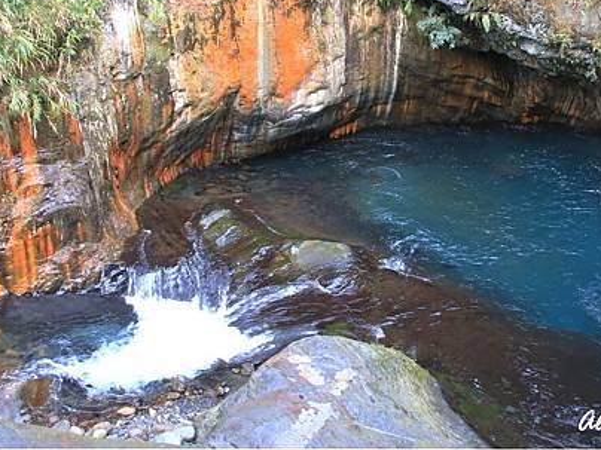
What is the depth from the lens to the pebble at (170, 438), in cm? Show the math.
Edge pixels: (155, 436), (182, 440)
True size across the line of sight ≈ 18.8 cm
Apparent size = √((182 − 155)² + (440 − 436)²) = 27 px
Focal length ≈ 660 px
Distance from the camera = focal length × true size / apparent size = 660 × 18.8 / 27 = 459.6 cm
